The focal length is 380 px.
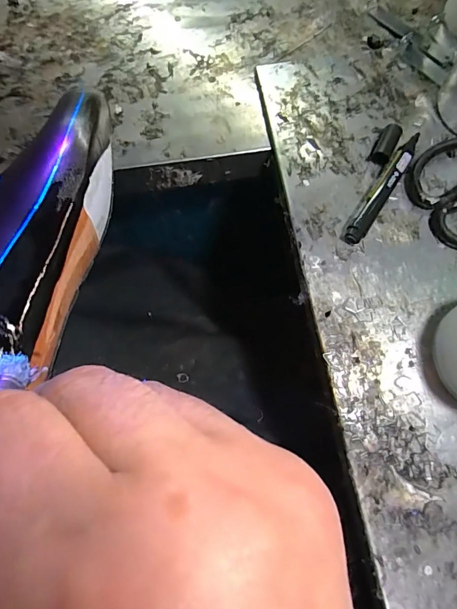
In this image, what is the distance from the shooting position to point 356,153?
1.179 feet

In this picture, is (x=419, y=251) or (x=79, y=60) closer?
(x=419, y=251)

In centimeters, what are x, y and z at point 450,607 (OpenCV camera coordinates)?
(15.0, 20.5, 26.1)

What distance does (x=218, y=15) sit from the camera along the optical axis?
0.418m

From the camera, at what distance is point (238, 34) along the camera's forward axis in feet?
1.341

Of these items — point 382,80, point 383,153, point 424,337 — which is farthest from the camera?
point 382,80

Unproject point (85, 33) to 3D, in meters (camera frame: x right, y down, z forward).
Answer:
(-0.153, -0.289, 0.407)

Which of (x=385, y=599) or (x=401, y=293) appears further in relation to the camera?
(x=401, y=293)

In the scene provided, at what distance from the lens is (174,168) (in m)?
0.371

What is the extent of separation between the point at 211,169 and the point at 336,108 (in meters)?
0.135

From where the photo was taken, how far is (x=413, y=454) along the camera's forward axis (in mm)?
287

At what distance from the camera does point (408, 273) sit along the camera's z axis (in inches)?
12.88

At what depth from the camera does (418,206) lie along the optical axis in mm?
345

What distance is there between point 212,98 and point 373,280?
0.238 m

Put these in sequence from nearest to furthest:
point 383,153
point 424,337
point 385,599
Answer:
point 385,599, point 424,337, point 383,153

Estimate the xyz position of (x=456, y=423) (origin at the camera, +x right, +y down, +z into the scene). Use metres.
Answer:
(0.174, 0.091, 0.294)

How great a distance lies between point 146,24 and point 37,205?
0.334 meters

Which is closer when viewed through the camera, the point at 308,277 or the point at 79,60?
the point at 308,277

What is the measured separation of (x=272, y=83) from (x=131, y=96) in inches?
5.59

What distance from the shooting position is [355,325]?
0.315m

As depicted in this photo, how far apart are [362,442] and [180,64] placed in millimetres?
397

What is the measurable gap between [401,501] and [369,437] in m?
0.047

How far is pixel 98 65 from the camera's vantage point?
1.290 feet
